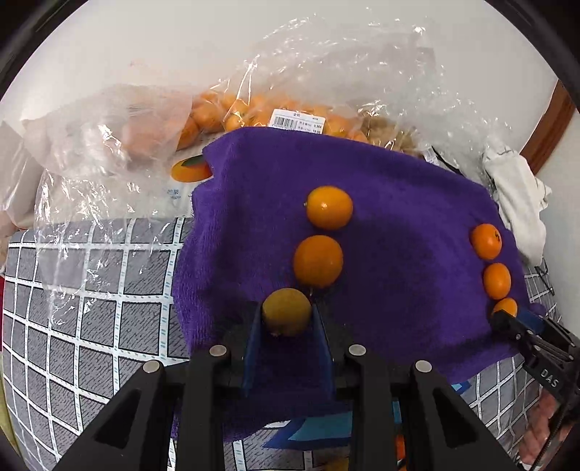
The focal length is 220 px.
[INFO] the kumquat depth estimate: 11 centimetres.
